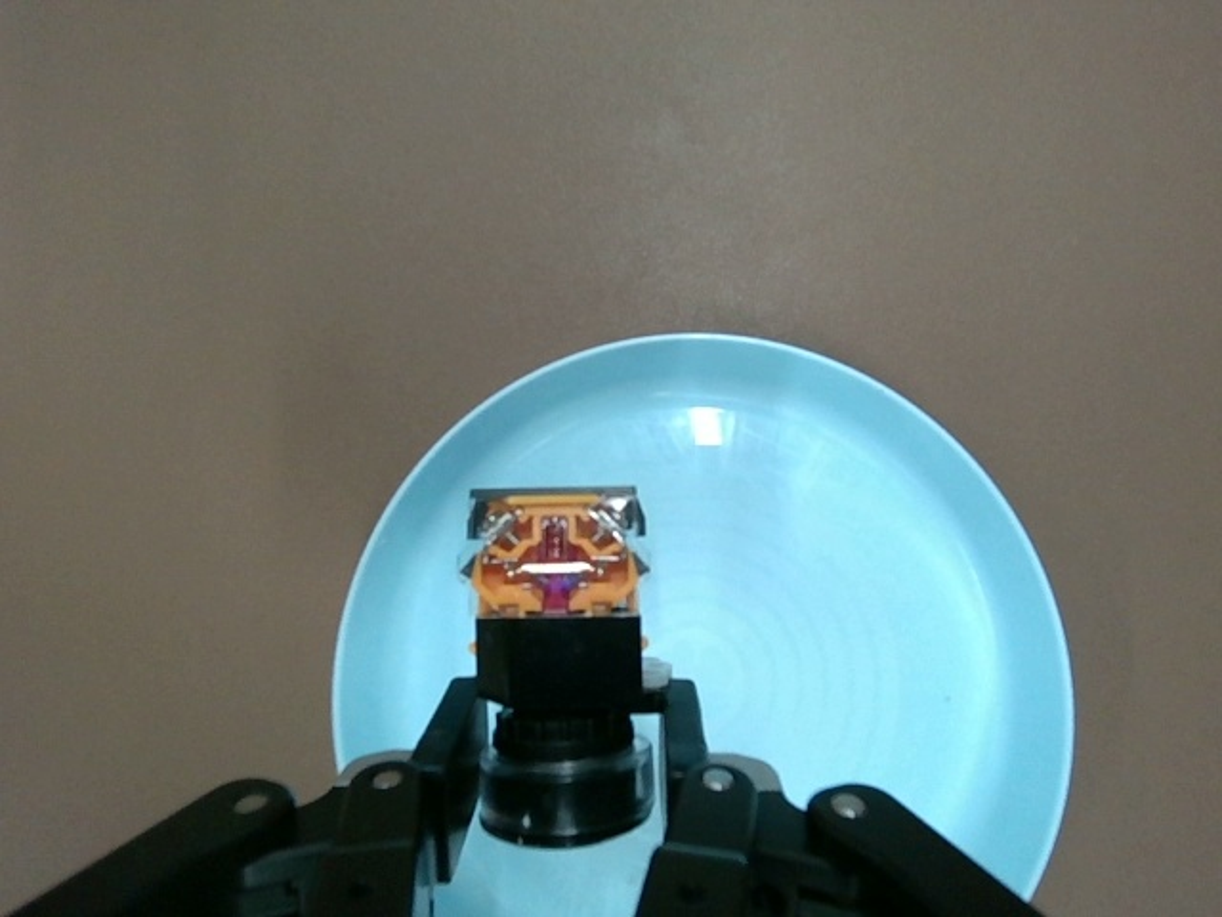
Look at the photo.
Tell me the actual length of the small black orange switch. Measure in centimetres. 6.5 cm.
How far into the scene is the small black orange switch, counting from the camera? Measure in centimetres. 13.7 cm.
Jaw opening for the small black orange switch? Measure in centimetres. 3.1 cm.
